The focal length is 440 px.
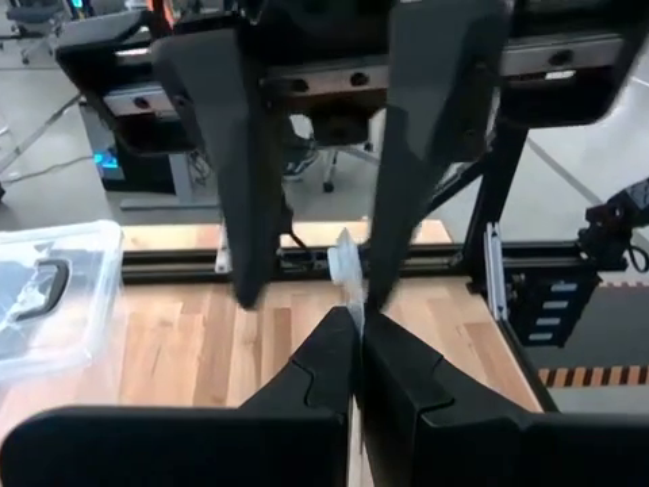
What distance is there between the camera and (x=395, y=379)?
0.07 m

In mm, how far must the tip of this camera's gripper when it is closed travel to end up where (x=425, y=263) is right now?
711

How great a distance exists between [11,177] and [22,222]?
582mm

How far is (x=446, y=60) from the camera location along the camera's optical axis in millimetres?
112

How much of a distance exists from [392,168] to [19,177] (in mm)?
3103

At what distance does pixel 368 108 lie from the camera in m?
0.16

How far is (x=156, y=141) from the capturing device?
17.3 cm

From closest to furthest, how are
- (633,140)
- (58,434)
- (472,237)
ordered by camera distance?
(58,434), (472,237), (633,140)

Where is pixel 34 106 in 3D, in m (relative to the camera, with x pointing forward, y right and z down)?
(3.508, -2.406, -1.140)

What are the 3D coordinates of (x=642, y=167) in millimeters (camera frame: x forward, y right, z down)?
(2934, 2082, -500)

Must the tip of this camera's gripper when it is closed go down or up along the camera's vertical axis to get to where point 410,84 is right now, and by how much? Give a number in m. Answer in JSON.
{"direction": "up", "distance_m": 0.062}

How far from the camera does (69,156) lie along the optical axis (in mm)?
2813

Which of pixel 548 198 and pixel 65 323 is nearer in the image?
pixel 65 323

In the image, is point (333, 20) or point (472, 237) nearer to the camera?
point (333, 20)

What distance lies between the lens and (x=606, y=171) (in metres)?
2.87

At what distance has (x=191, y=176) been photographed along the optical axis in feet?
7.65

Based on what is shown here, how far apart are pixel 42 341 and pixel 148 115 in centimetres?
38.4

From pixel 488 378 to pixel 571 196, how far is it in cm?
238.8

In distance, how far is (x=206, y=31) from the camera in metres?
0.13

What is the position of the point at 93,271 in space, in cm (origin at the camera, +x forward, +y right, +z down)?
(52.7, -28.5, 3.4)

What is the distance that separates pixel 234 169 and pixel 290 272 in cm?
64.0

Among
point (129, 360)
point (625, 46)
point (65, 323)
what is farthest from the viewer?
point (129, 360)

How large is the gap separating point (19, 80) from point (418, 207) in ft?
16.89

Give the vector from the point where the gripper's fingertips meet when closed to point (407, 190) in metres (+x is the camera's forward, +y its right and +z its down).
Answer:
(0.004, 0.016, -0.034)

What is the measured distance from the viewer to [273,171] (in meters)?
0.14

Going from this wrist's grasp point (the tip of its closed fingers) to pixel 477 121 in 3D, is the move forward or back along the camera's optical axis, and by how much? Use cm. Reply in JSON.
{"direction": "forward", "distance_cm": 2.2}

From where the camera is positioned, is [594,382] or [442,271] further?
[594,382]
